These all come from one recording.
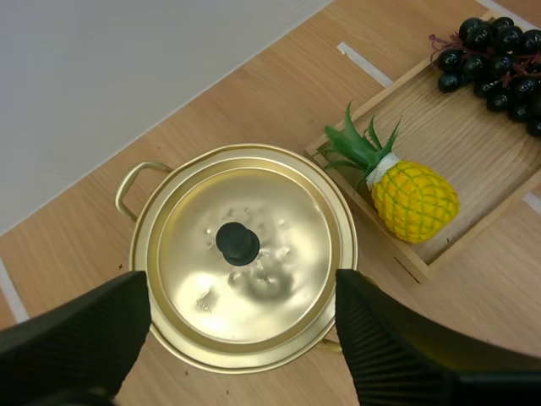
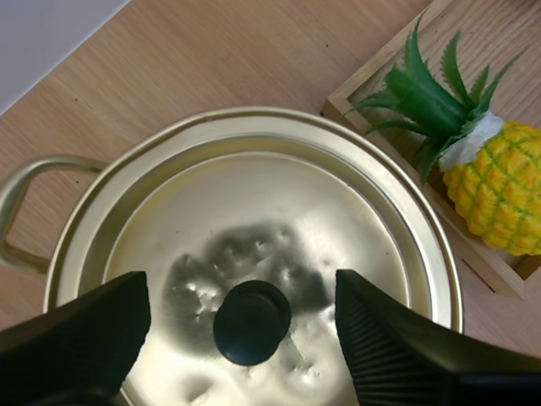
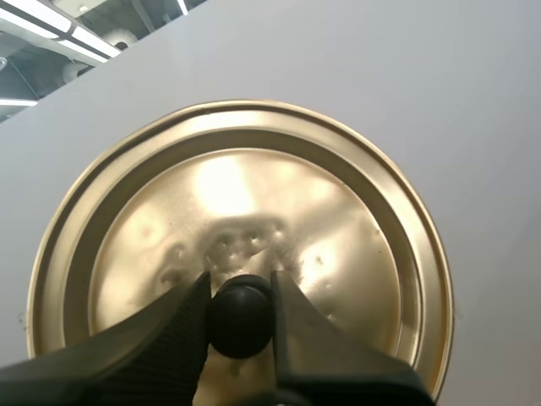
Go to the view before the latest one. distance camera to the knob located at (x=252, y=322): 108 millimeters
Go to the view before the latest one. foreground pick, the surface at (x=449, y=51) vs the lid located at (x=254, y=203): the lid located at (x=254, y=203)
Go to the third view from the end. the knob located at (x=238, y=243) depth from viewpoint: 218 millimeters
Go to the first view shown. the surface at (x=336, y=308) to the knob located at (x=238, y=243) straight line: 114 millimeters
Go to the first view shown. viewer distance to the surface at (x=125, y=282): 103 millimeters
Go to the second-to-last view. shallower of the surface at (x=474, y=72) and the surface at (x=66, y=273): the surface at (x=66, y=273)
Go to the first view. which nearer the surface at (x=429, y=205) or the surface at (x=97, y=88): the surface at (x=429, y=205)
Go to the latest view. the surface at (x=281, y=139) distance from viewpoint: 141 millimeters
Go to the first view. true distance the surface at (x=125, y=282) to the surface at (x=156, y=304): 148 millimeters
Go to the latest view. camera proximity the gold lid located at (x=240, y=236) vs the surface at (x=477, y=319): the gold lid located at (x=240, y=236)
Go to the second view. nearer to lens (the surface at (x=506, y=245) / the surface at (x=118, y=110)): the surface at (x=506, y=245)
